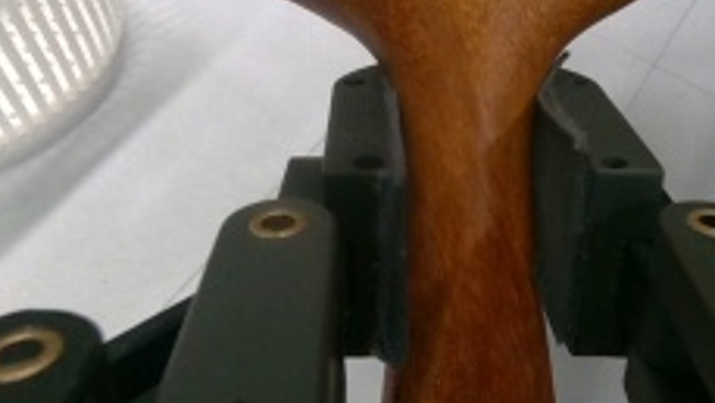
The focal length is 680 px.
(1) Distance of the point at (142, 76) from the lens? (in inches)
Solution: Approximately 10.8 in.
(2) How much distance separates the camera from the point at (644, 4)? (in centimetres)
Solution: Depth: 31.3 cm.
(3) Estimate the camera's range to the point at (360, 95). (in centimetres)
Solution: Somewhere near 10.3 cm.
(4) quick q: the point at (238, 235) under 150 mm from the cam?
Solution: yep
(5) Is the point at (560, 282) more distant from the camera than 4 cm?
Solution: yep
